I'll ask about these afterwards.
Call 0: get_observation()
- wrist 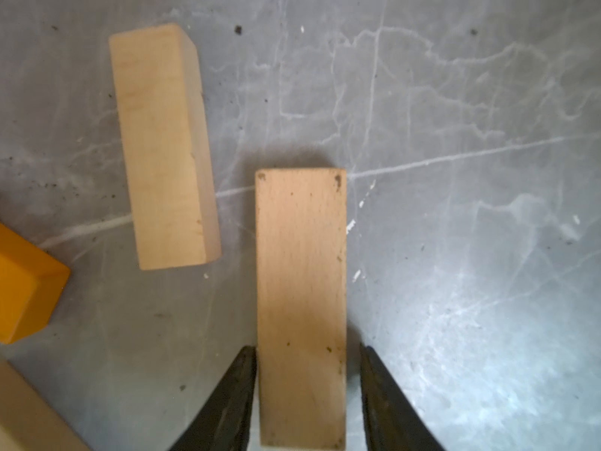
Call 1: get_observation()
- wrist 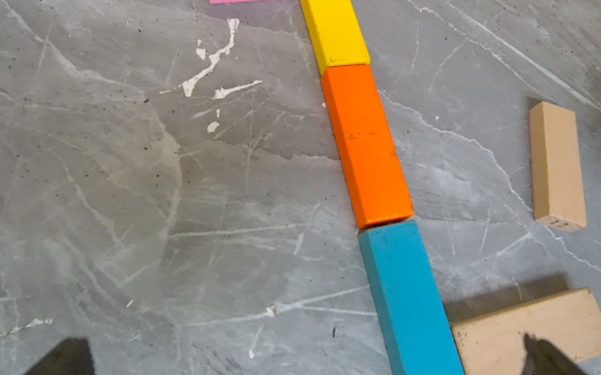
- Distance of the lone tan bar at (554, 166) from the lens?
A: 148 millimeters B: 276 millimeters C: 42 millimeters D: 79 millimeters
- B
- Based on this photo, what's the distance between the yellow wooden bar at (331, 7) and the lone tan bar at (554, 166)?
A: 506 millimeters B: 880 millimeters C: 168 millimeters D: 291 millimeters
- C
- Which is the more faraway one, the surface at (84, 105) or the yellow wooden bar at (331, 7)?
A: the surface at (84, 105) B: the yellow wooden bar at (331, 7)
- B
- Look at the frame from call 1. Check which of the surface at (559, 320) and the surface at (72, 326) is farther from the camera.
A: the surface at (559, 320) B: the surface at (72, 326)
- A
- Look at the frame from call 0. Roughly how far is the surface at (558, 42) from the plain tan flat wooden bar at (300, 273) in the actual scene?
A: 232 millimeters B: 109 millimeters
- B
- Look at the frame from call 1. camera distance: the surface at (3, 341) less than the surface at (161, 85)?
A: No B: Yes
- B
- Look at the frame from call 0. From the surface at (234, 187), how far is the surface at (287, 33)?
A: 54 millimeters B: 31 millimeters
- A
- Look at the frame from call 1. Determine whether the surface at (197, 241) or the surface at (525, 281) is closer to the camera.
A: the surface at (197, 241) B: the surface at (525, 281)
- A
